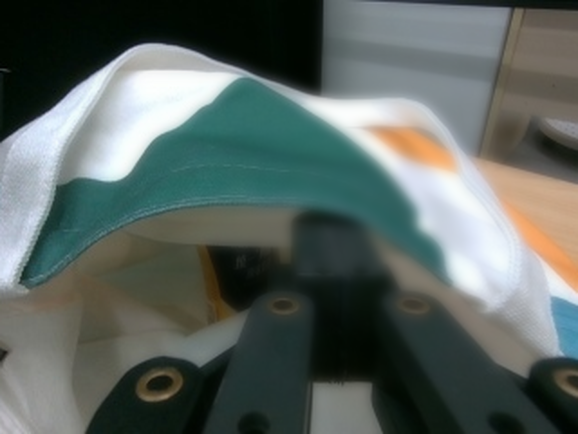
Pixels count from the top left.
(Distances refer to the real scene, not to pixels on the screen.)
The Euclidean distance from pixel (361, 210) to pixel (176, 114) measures 11 cm.
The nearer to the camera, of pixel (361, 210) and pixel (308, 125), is pixel (361, 210).
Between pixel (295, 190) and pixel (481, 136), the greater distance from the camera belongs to pixel (481, 136).
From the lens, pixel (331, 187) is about 12 cm away.
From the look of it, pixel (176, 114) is 18 cm from the camera.
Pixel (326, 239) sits 10 cm from the camera.
